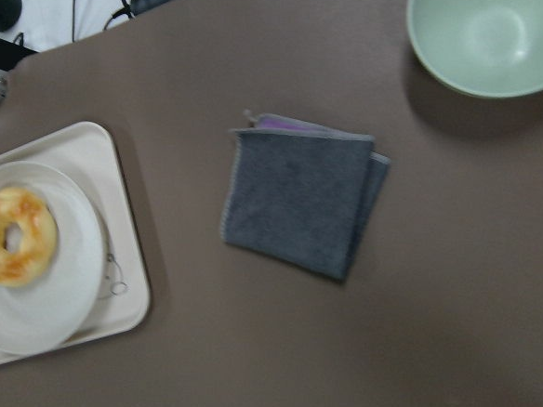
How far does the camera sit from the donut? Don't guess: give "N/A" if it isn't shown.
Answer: 461 mm
